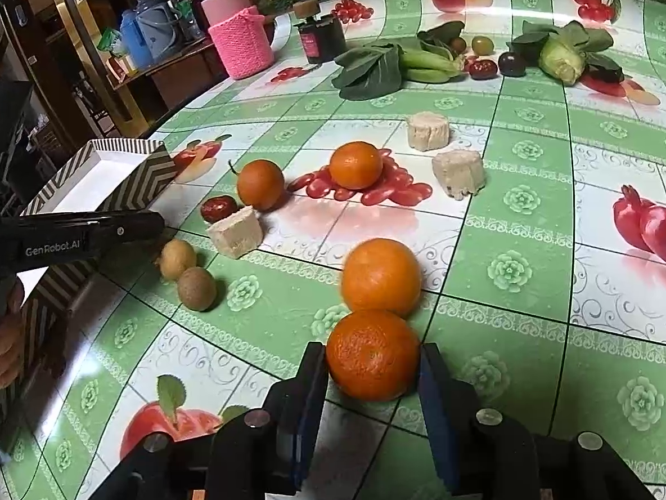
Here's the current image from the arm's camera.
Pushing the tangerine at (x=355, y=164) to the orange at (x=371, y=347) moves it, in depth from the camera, closer
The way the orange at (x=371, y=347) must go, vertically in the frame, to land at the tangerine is up.
